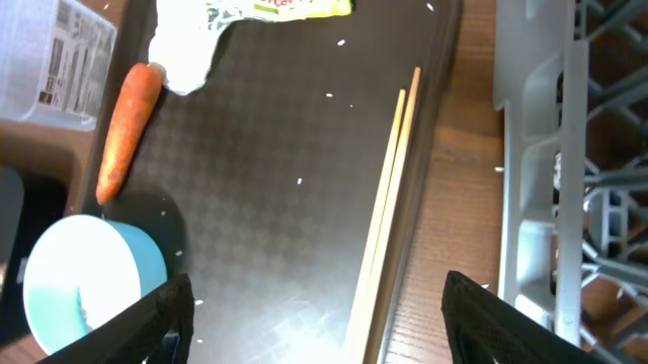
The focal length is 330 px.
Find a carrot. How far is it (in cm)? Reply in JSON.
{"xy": [143, 82], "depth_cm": 28.7}
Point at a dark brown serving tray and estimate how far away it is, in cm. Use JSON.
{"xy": [248, 195], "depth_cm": 27.9}
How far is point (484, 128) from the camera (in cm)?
23.9
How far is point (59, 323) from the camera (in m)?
0.285
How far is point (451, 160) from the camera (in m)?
0.244
